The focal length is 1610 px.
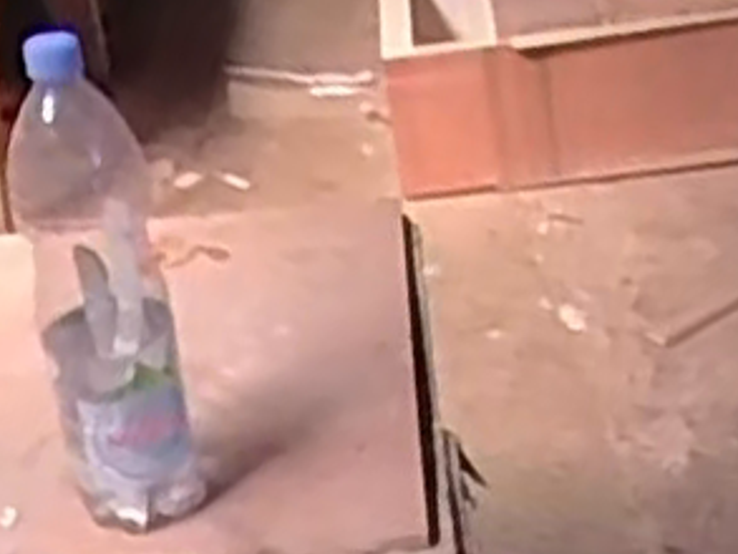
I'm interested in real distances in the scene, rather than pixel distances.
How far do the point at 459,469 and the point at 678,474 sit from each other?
1349mm

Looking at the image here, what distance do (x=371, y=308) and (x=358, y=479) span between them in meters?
0.242

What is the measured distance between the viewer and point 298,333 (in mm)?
1311

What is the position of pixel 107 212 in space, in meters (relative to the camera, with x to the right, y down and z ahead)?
(-0.168, -0.041, 1.052)

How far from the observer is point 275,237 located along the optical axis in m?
1.470

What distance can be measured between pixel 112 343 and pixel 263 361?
0.644 feet

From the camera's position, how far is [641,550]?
2.340 meters

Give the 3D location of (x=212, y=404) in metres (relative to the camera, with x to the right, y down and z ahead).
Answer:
(-0.119, 0.098, 1.242)

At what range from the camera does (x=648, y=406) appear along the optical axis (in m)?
2.668

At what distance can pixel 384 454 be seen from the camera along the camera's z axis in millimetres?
1156

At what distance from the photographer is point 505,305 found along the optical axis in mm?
2980

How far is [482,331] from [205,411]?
1699 millimetres

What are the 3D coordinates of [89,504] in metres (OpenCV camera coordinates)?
(-0.188, 0.154, 1.098)

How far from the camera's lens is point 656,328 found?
2.809 metres

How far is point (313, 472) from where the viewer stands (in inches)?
45.50

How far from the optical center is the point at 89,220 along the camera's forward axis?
1055 millimetres

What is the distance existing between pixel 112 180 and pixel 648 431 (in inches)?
68.54

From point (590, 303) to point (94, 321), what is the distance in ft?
6.351
